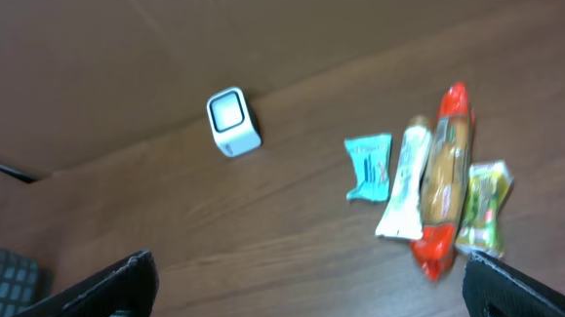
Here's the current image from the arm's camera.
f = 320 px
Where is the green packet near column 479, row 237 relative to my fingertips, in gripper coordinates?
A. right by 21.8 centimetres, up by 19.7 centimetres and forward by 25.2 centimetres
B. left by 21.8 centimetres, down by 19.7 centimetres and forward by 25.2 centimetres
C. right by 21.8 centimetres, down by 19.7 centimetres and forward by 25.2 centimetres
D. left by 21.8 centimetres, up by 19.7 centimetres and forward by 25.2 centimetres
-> C
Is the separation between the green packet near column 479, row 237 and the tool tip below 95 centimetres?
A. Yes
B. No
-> A
